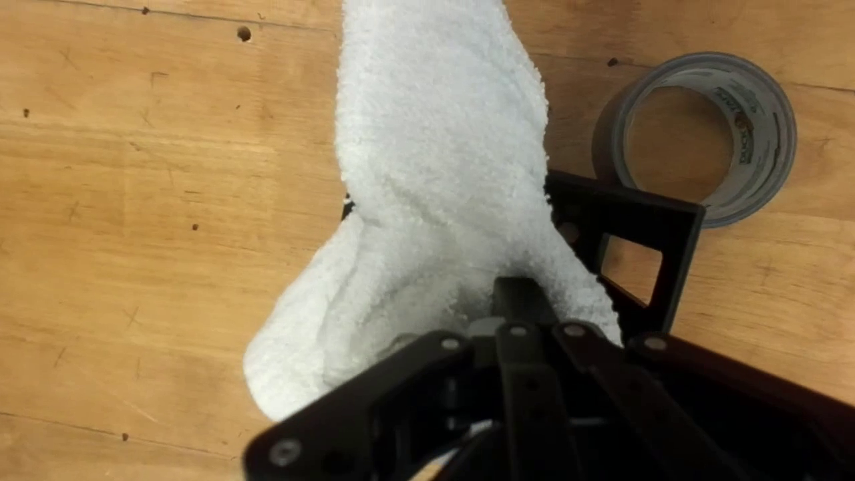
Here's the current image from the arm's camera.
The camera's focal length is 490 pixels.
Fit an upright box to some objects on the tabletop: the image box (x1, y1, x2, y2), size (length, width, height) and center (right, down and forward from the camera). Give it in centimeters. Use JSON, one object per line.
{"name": "duct tape roll", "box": [592, 53, 796, 228], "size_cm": [9.6, 8.2, 4.8], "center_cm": [14.6, -5.9, 27.9]}

